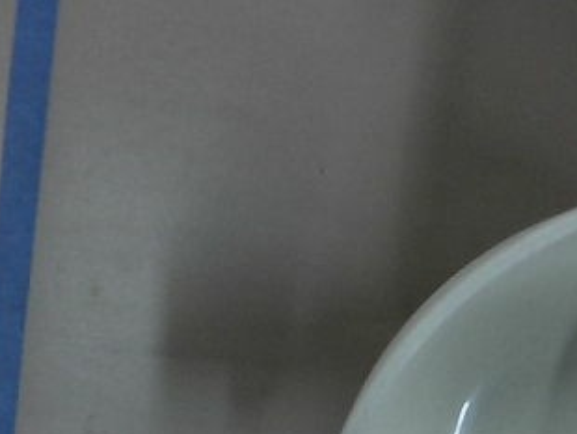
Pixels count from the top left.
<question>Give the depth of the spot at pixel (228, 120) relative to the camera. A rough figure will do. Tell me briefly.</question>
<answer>Roughly 21 cm from the viewpoint.</answer>
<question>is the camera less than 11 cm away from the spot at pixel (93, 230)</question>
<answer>No.</answer>
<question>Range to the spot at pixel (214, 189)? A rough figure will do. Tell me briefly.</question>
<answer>Maybe 21 cm.</answer>
